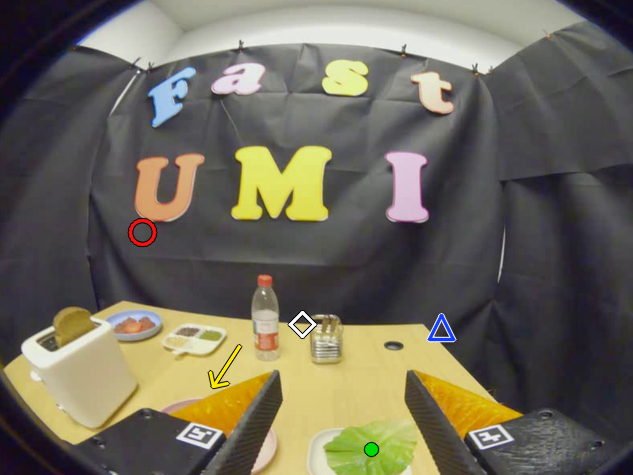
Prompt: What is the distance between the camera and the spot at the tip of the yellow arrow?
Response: 408 millimetres.

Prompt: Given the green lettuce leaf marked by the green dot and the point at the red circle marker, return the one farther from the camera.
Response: The point at the red circle marker.

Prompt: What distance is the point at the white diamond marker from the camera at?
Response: 817 millimetres.

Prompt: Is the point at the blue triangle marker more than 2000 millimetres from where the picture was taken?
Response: No.

